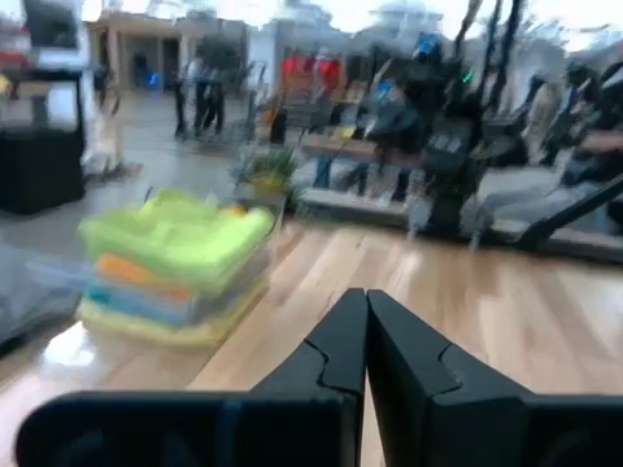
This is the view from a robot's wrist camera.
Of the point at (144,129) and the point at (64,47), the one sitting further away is the point at (144,129).
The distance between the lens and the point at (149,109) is five hundred twenty-one centimetres.
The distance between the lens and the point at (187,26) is four hundred seventy-three centimetres.
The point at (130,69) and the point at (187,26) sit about eighty-seven centimetres from each other.
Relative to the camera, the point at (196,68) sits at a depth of four hundred eighty-six centimetres.
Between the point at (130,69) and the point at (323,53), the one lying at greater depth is the point at (130,69).
